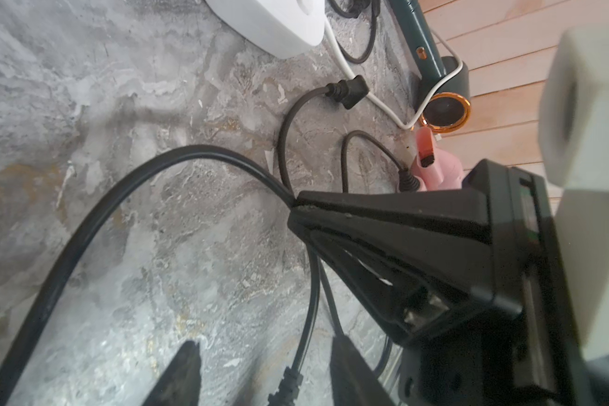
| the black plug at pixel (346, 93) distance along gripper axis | 20.5 centimeters |
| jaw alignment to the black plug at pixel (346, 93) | right: 6.9 centimeters, then up: 2.5 centimeters |
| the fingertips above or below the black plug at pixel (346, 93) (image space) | below |
